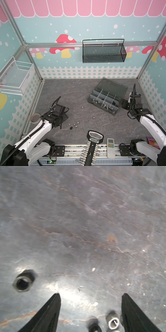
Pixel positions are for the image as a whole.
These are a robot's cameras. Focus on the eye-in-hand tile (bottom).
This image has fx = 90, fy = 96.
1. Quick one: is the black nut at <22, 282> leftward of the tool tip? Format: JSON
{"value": true}
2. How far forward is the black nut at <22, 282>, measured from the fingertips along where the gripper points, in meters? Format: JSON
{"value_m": 0.03}
